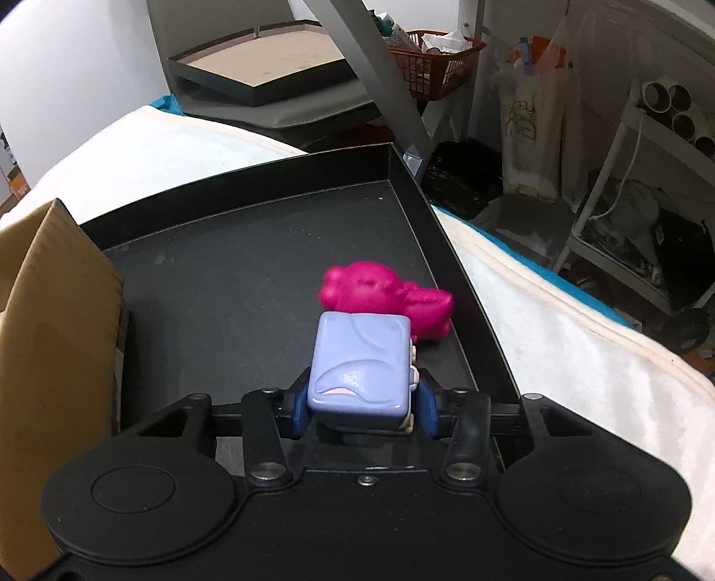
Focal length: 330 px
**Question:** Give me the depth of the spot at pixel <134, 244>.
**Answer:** 220mm

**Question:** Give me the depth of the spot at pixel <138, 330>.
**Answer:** 179mm

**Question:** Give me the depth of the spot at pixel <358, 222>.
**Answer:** 225mm

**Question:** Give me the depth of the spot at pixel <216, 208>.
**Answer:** 229mm

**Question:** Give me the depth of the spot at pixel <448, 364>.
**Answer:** 166mm

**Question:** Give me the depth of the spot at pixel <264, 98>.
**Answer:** 412mm

